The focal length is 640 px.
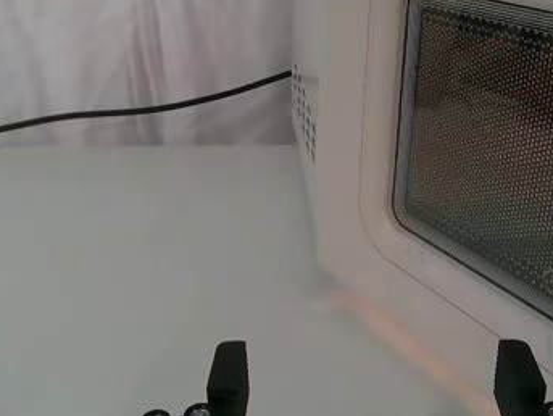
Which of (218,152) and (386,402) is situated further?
(218,152)

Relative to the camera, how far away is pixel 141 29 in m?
0.640

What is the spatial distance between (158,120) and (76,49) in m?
0.107

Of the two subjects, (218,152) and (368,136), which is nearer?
(368,136)

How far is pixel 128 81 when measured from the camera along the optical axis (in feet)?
2.173

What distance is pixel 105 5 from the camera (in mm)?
628

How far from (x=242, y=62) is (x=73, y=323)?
1.147 feet

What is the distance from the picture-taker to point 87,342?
0.383 meters

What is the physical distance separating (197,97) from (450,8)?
44.1cm

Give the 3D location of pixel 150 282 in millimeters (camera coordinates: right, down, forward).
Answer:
(-80, 48, 431)

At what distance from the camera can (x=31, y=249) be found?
471mm

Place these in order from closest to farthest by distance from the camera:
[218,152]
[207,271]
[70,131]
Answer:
1. [207,271]
2. [218,152]
3. [70,131]

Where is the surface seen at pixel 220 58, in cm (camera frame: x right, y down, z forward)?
(-5.8, -15.4, 65.5)

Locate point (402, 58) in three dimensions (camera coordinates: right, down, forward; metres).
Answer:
(0.060, -0.072, 0.299)

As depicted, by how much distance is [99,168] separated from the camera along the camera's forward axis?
584 mm

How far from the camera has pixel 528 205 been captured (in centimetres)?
25.7

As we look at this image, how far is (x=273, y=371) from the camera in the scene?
0.356m

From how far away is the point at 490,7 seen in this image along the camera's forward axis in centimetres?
24.4

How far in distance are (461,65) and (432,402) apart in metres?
0.172

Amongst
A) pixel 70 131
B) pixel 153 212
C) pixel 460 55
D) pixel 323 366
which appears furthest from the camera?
pixel 70 131

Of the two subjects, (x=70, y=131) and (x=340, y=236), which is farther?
(x=70, y=131)

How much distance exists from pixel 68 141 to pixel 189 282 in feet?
1.037

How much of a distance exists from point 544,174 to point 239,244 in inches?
10.25
